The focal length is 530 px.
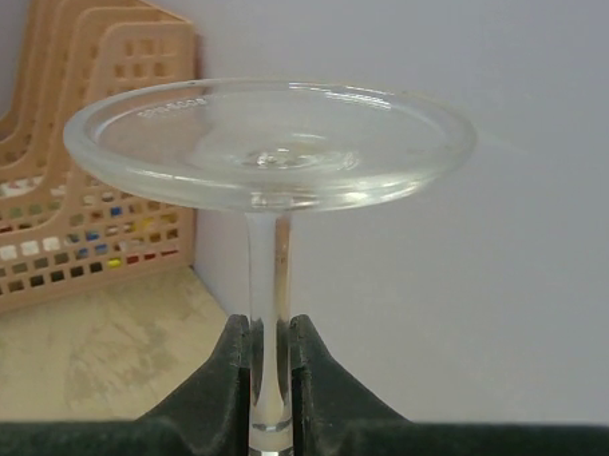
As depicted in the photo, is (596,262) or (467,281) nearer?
(596,262)

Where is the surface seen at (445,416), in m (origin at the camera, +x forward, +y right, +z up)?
(0.323, 0.087, -0.118)

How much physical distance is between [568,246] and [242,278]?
34.6cm

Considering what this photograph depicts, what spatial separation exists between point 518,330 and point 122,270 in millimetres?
446

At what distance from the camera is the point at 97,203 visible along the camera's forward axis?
0.533 meters

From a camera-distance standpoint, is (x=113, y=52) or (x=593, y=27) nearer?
(x=593, y=27)

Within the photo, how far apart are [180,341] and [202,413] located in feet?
1.524

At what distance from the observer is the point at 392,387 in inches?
14.18

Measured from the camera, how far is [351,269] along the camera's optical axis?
37.9 centimetres

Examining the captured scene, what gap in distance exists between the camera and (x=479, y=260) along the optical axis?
28.4 centimetres

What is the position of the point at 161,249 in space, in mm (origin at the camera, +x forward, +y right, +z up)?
(603, -167, -25)

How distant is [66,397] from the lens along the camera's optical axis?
0.439 metres

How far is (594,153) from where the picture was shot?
226mm

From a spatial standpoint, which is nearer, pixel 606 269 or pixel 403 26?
pixel 606 269

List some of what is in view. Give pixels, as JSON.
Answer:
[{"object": "wine glass", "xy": [268, 146]}]

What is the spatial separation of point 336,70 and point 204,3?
211 millimetres

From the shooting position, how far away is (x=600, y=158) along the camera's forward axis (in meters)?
0.225

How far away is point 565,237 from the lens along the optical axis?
0.793 ft
